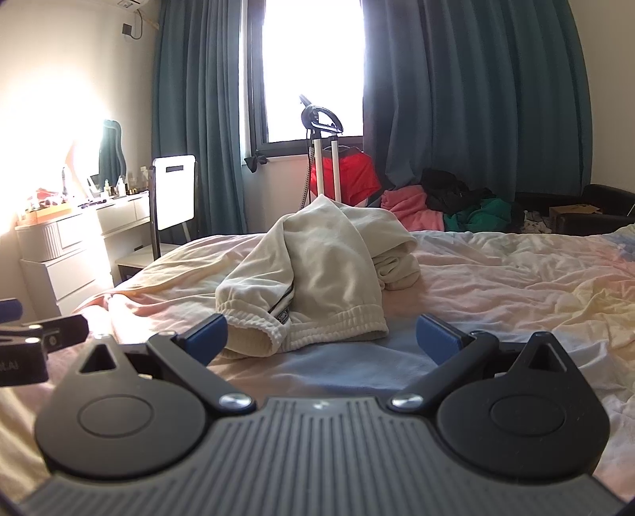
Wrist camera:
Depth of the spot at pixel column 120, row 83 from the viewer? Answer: I'd estimate 1.41 m.
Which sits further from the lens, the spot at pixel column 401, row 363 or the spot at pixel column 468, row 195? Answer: The spot at pixel column 468, row 195 is farther.
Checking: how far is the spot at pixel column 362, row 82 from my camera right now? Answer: About 1.50 m from the camera.
